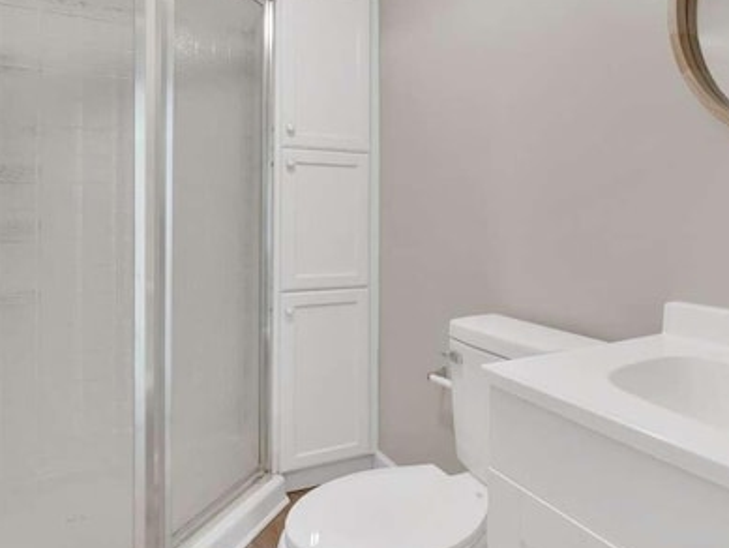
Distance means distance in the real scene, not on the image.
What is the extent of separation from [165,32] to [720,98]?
144 centimetres

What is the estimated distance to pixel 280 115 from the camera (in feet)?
6.42

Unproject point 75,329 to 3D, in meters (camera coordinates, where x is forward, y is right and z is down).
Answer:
(1.62, -0.81, 0.15)

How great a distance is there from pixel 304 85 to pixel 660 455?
71.1 inches

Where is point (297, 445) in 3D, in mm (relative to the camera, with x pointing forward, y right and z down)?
(2102, -239, 639)

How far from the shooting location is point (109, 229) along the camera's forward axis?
156 centimetres

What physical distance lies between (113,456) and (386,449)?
0.97 metres

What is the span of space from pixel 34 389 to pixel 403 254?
119 centimetres

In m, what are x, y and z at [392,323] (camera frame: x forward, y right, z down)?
(2.07, 0.12, 0.19)

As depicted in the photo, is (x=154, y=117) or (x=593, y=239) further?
(x=154, y=117)

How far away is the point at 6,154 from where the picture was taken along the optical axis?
150 centimetres

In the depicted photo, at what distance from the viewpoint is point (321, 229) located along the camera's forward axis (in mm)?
2077

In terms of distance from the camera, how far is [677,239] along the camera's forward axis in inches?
37.5

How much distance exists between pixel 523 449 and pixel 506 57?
3.56ft

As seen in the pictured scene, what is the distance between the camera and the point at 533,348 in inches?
43.6

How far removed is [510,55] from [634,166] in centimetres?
53

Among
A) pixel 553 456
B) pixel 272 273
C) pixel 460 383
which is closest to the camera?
pixel 553 456

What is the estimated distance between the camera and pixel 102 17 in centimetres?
152

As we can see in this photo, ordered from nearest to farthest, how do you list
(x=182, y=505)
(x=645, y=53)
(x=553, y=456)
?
(x=553, y=456)
(x=645, y=53)
(x=182, y=505)

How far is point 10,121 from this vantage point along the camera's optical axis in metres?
1.51

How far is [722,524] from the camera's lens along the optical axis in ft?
1.57

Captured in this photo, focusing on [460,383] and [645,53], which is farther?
[460,383]

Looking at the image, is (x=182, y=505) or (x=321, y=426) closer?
(x=182, y=505)
